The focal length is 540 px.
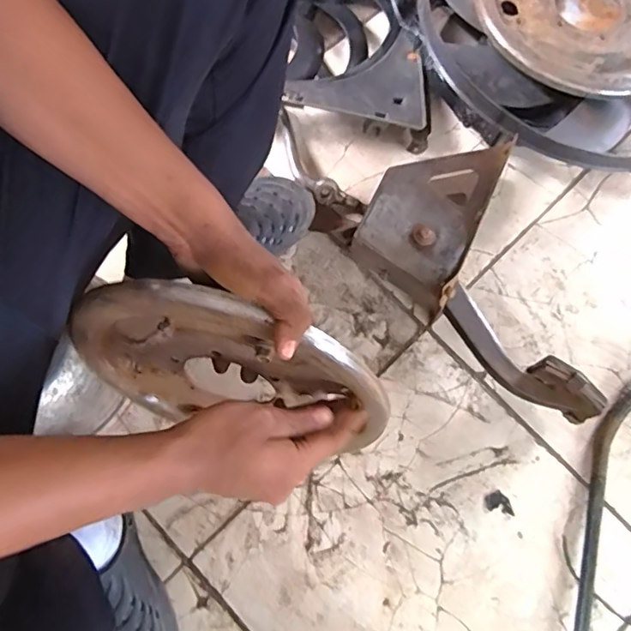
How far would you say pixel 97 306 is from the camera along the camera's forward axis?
1.411 feet

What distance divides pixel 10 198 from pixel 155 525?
0.41 meters

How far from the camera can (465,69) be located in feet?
2.26

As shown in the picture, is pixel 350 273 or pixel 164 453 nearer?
pixel 164 453

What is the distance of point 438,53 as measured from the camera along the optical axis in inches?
28.01

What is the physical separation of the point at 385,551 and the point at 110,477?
39.2 cm

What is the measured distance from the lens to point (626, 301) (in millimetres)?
722

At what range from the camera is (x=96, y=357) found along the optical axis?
53.7 cm

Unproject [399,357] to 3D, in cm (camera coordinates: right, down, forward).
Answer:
(10.9, 5.5, 69.3)

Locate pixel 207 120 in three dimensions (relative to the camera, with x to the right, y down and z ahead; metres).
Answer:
(-0.095, -0.173, 0.475)

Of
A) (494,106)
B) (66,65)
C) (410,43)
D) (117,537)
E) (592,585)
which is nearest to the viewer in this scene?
(66,65)

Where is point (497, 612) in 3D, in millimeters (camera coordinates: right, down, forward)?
(207, 337, 609)

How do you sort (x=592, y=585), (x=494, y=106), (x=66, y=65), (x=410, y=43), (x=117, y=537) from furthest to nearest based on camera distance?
(x=410, y=43) → (x=494, y=106) → (x=592, y=585) → (x=117, y=537) → (x=66, y=65)

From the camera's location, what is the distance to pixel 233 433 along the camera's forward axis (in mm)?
378

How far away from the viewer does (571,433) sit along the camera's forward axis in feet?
2.18

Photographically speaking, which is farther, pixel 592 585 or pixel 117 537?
pixel 592 585

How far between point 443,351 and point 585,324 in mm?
202

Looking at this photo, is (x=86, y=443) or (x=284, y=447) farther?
(x=284, y=447)

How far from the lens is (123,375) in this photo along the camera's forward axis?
0.57 metres

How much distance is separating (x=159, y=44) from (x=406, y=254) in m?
0.38

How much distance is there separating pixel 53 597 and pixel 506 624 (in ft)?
1.56

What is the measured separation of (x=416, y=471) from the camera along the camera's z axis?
652 millimetres

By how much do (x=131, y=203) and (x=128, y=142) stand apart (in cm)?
4.2
